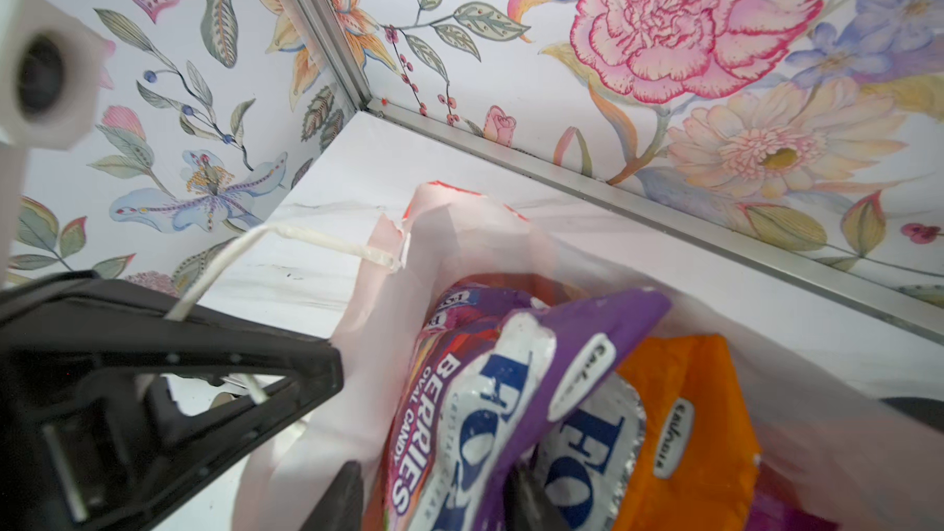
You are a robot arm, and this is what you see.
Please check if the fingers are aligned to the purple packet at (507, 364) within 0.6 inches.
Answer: No
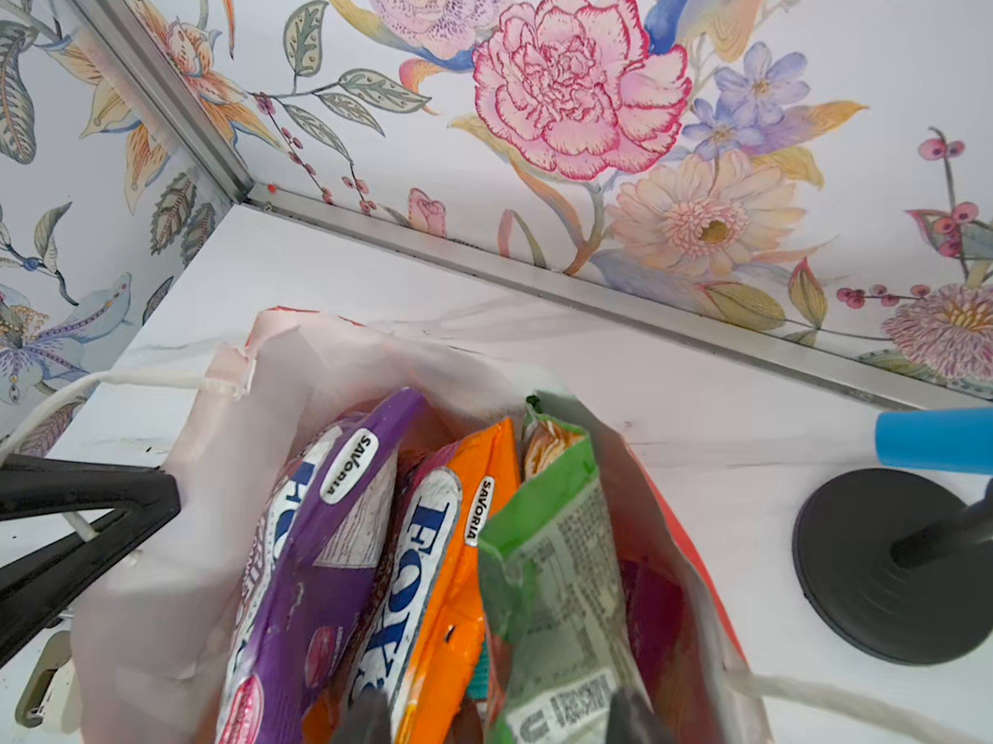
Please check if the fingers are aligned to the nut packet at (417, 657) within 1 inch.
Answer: No
